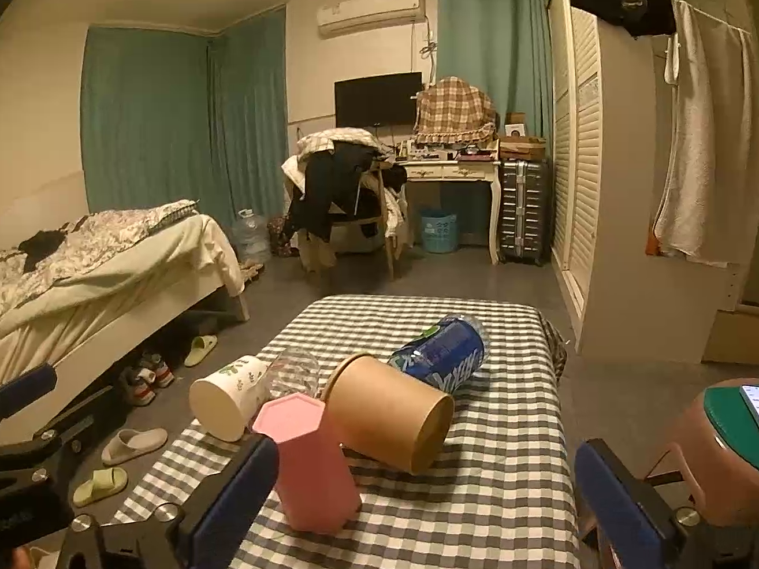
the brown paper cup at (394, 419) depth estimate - 10 inches
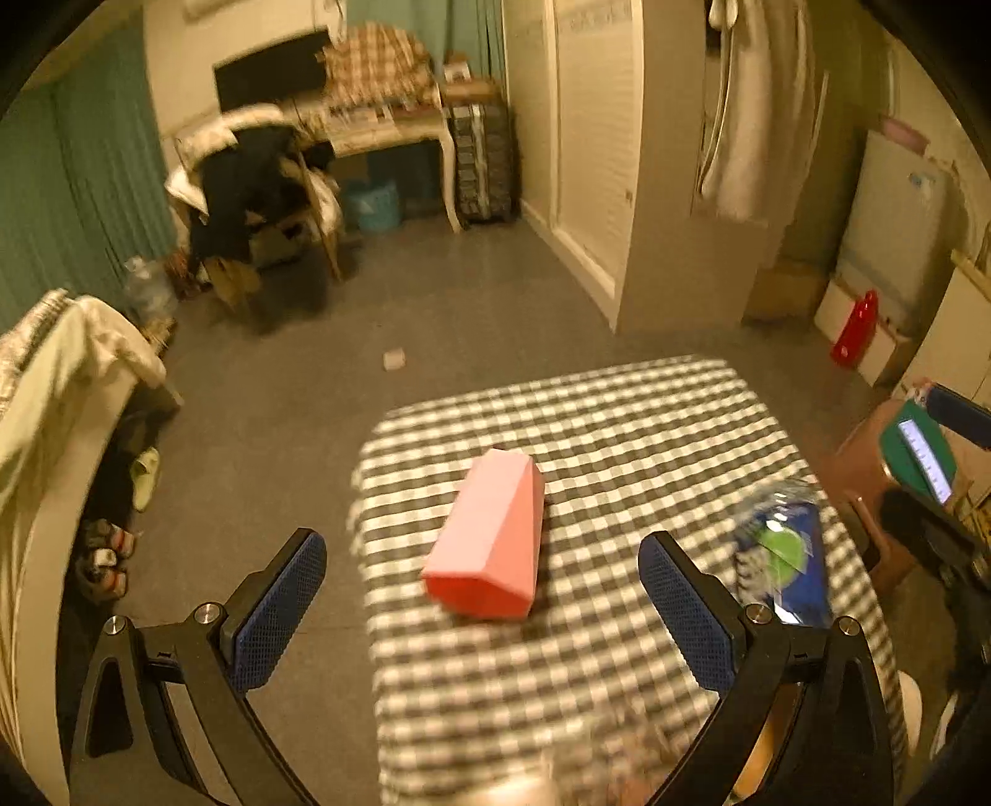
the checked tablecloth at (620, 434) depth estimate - 12 inches
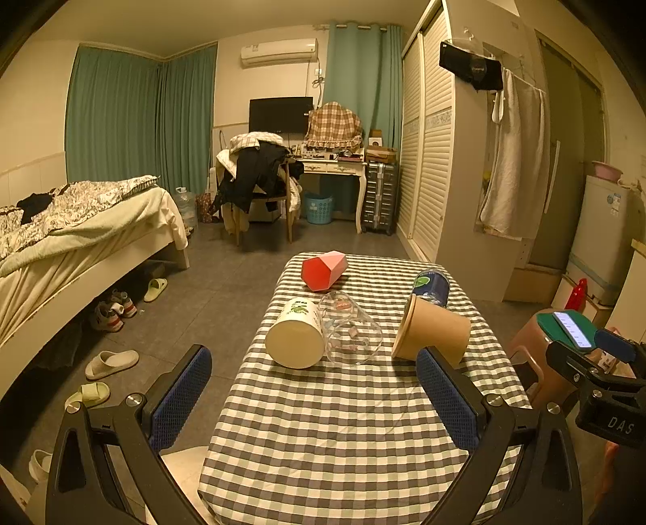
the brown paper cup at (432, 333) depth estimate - 10 inches
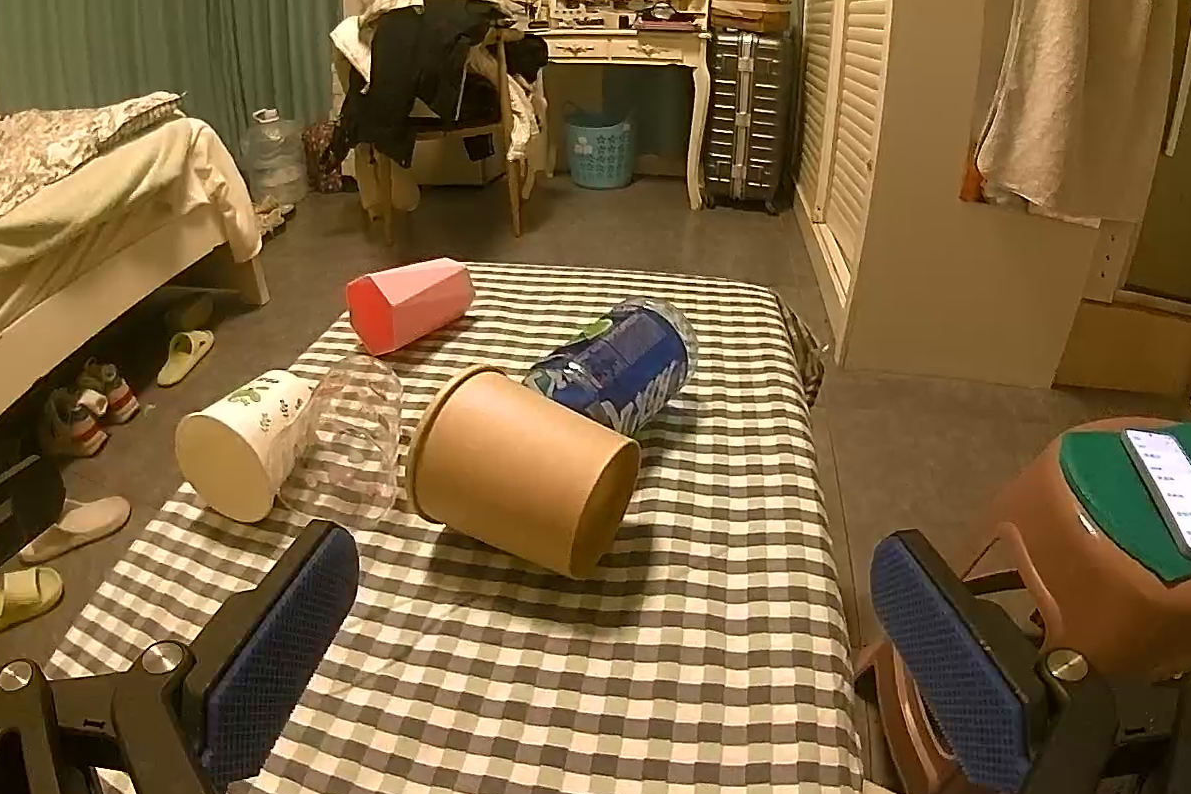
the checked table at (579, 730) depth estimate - 8 inches
